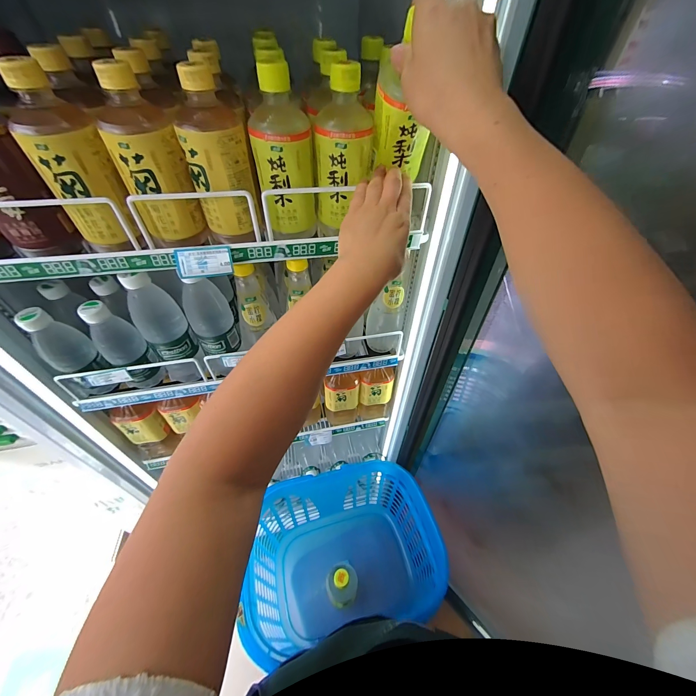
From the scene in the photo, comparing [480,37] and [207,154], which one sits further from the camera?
[207,154]

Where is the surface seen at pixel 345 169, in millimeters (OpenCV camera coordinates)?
(-3, -206, 343)

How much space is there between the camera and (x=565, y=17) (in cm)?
20.8

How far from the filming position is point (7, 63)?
247mm

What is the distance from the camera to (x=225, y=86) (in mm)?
342

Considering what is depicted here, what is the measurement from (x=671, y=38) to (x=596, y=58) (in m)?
0.049

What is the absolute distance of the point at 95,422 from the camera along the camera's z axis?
559mm

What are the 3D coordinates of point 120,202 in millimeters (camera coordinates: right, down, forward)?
(-252, -161, 329)

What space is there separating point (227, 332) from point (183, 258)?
14.9cm

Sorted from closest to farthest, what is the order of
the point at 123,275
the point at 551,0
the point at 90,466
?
the point at 551,0
the point at 123,275
the point at 90,466

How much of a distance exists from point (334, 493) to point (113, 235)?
72.9 centimetres

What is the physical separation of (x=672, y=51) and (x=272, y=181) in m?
0.349

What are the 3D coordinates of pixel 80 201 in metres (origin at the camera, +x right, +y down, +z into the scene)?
(-0.280, -0.153, 0.311)

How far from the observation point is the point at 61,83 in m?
0.302

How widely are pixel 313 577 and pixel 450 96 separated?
0.969 m

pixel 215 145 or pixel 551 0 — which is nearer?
pixel 551 0

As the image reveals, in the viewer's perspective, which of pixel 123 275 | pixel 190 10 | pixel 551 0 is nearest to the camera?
pixel 551 0

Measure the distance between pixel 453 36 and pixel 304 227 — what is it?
23.0cm

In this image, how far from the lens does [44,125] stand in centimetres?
26.8

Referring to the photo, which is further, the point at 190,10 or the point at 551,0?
the point at 190,10

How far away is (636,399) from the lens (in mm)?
174

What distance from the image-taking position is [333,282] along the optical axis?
27.3 cm

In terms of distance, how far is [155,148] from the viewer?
0.972 feet
